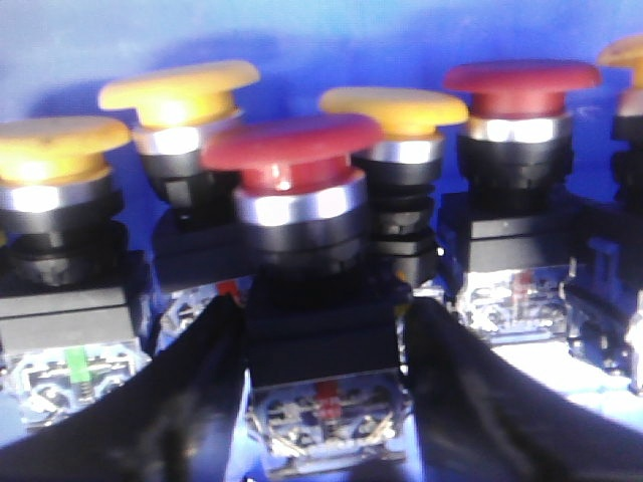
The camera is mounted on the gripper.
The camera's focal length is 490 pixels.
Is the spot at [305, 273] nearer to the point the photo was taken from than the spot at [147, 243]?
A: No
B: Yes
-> B
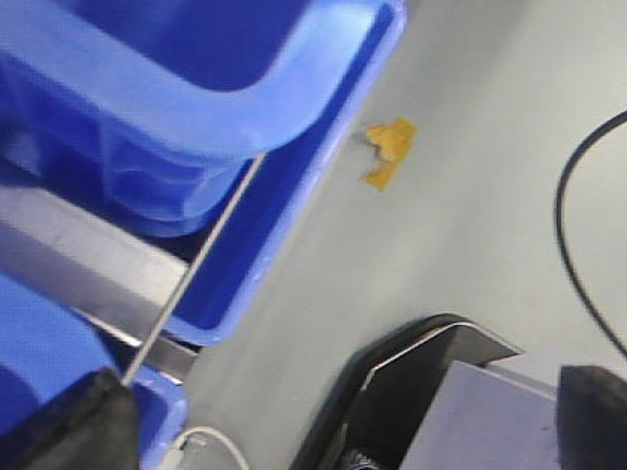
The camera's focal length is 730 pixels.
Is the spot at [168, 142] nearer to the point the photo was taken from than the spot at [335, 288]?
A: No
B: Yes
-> B
